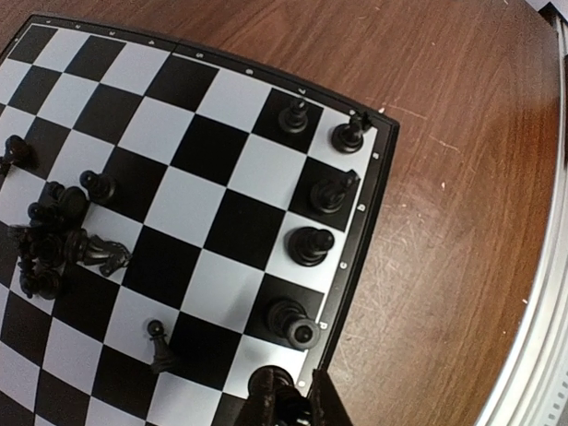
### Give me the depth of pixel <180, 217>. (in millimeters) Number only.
143

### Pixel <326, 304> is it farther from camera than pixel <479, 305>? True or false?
False.

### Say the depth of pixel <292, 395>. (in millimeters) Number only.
87

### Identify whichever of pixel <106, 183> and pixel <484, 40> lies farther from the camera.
pixel <484, 40>

